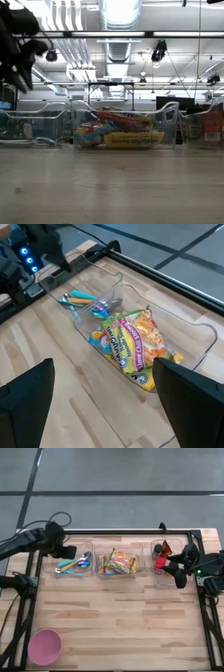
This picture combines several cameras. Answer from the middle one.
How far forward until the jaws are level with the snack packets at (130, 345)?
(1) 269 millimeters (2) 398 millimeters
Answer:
1
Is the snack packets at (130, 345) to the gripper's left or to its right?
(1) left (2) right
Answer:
2
